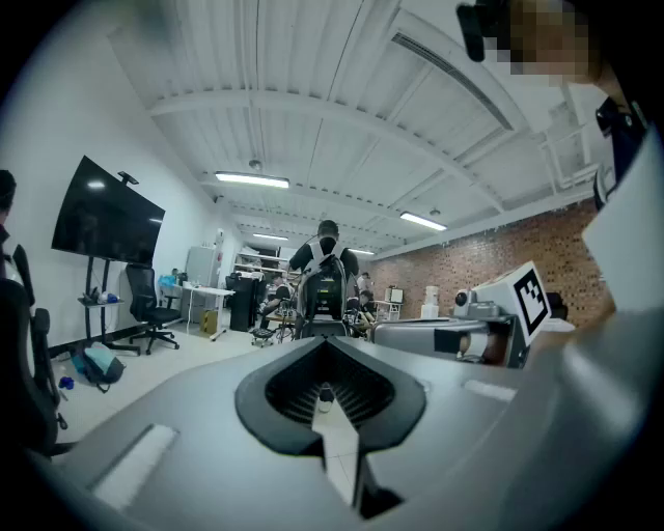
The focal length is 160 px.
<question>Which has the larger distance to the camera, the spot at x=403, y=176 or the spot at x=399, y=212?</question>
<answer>spot at x=399, y=212</answer>
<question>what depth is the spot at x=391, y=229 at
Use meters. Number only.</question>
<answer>4.38</answer>
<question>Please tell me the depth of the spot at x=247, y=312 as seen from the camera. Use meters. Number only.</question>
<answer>2.92</answer>
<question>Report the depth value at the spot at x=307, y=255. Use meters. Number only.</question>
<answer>1.20</answer>
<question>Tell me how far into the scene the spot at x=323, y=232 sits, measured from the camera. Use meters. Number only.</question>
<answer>1.24</answer>
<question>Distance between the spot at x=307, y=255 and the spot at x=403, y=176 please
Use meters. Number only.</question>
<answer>2.24</answer>
